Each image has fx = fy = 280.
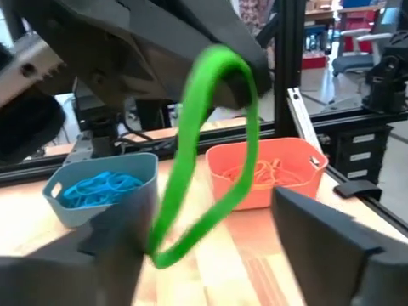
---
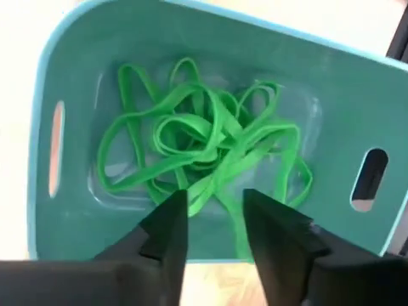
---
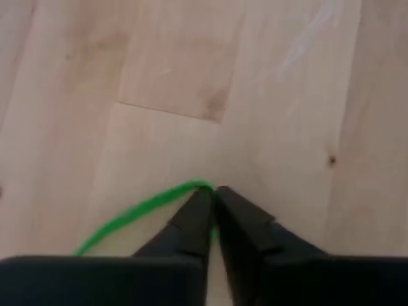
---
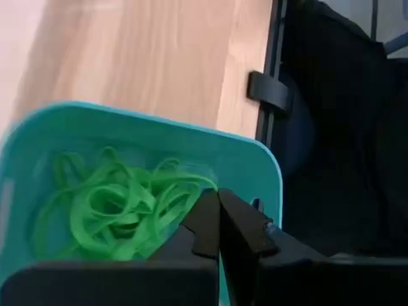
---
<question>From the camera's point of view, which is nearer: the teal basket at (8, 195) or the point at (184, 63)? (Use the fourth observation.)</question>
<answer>It's the teal basket at (8, 195).</answer>
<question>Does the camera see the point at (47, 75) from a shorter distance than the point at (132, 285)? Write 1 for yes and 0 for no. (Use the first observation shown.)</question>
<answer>0</answer>
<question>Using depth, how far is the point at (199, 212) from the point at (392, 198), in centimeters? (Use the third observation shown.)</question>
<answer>Estimated: 7.6 cm.</answer>
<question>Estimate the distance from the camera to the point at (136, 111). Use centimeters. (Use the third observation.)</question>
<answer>Estimated at 11.2 cm.</answer>
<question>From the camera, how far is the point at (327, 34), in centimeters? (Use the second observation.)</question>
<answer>16.3 cm.</answer>
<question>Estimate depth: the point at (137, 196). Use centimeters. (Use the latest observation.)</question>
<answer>Depth: 16.2 cm.</answer>
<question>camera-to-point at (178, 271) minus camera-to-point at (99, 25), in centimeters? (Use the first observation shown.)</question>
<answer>21.0 cm behind.</answer>
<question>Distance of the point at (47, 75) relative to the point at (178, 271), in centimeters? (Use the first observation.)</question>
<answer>I'd say 24.3 cm.</answer>
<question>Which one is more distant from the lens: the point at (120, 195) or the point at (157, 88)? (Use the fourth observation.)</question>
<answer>The point at (157, 88), it's more distant.</answer>
